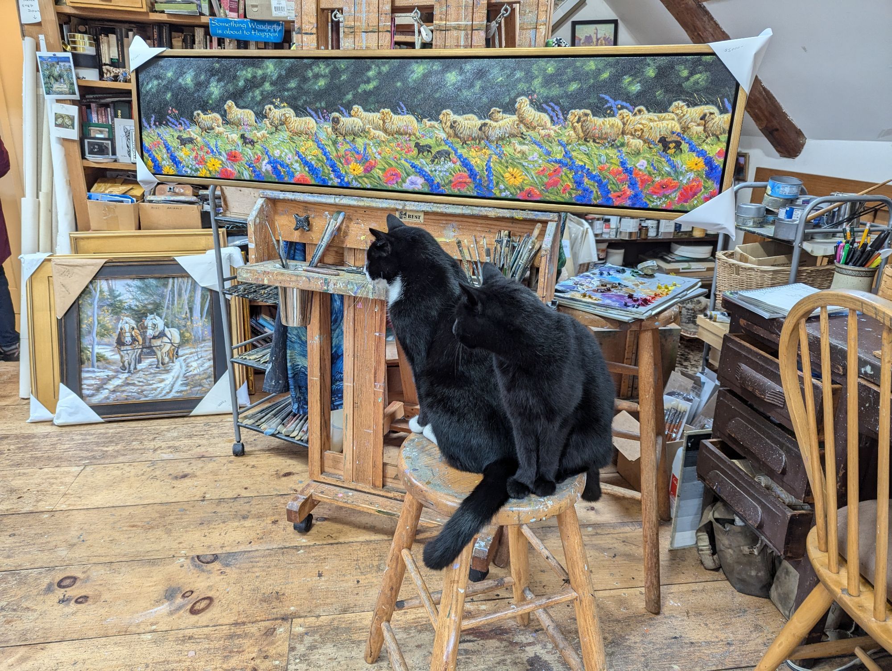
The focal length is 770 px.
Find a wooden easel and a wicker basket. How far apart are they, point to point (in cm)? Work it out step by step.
Wooden easel: at (368, 333), depth ≈ 175.0 cm
Wicker basket: at (762, 276), depth ≈ 213.4 cm
Gap in the image plane ≈ 106.1 cm
Depth gap = 213.4 - 175.0 = 38.4 cm
Total distance = sqrt(gap in the image plane^2 + depth gap^2) = sqrt(106.1^2 + 38.4^2) = 112.8 cm
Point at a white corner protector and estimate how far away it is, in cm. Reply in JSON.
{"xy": [209, 265], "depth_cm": 241.9}
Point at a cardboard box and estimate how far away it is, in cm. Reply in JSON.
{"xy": [168, 216], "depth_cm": 252.8}
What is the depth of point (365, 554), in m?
1.816
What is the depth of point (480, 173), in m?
1.591
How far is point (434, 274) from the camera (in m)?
1.435
